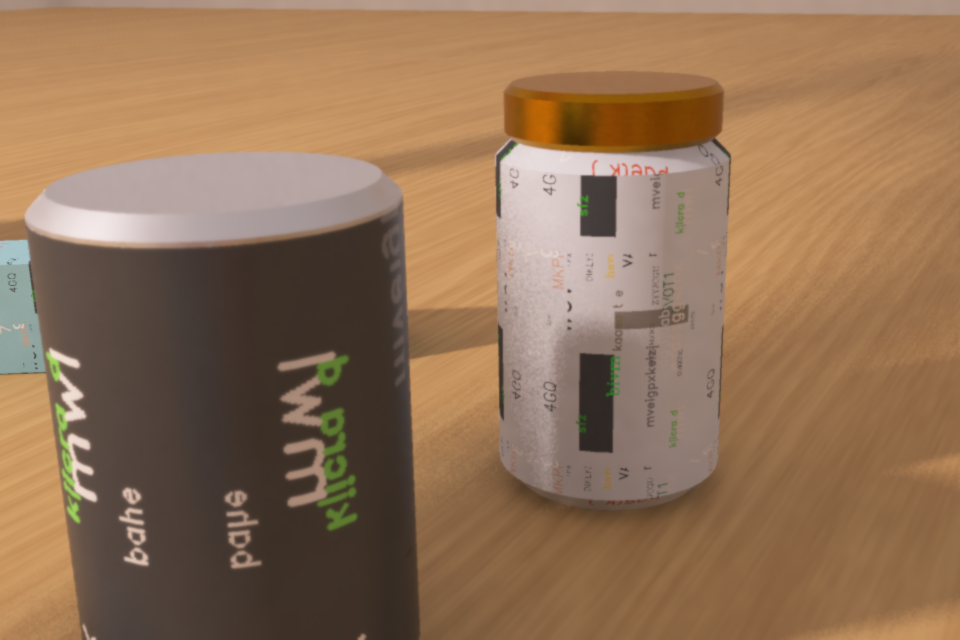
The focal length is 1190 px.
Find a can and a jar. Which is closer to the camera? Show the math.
Can: pixel (231, 396), depth ~ 21.4 cm
Jar: pixel (611, 284), depth ~ 31.2 cm
Compare the depths: 21.4 < 31.2
Answer: can
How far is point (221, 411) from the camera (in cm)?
21.5
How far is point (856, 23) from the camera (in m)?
2.223
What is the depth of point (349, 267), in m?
0.220
